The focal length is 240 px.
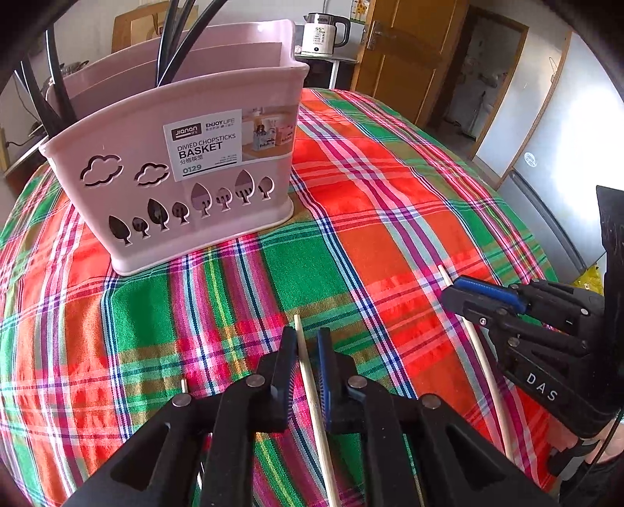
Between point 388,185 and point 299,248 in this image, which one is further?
point 388,185

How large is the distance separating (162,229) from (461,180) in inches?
12.85

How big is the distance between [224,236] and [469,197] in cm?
26.9

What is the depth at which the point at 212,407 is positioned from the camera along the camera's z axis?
0.218 feet

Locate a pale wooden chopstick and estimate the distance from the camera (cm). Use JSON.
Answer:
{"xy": [312, 390], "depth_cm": 11.1}

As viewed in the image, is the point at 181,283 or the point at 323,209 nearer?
the point at 181,283

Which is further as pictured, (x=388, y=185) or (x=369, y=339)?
(x=388, y=185)

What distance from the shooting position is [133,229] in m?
0.114

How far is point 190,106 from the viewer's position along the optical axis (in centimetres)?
7.7

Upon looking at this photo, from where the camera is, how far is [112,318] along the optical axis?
4.36 inches

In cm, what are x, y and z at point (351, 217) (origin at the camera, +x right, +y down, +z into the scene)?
(3.2, -4.2, 17.8)

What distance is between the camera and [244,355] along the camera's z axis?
117 millimetres

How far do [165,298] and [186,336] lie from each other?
29 millimetres

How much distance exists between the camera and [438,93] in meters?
1.166

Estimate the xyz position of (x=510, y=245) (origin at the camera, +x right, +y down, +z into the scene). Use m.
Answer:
(0.225, -0.031, 0.197)

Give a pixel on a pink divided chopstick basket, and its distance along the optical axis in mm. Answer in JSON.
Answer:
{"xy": [168, 187], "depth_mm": 107}

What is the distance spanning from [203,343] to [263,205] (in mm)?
95

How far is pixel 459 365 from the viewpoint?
12.5 cm

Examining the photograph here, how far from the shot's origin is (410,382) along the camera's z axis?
0.389 feet
